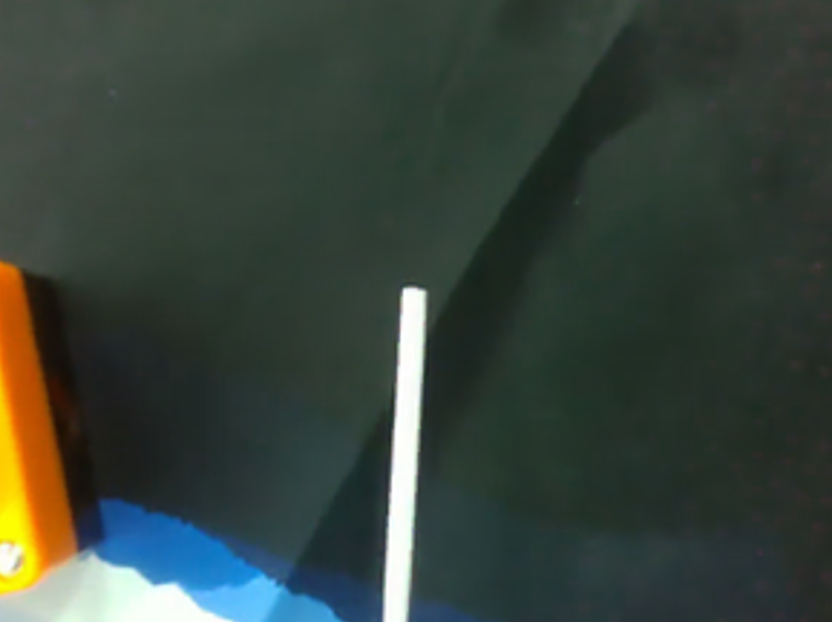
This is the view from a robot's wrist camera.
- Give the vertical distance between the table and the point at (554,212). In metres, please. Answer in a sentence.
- Relative to the table, the height of the point at (554,212) is 0.000 meters.
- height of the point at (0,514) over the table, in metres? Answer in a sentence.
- Relative to the table, the height of the point at (0,514) is 0.062 meters.
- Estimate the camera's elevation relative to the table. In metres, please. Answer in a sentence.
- The lens's height over the table is 0.333 meters.
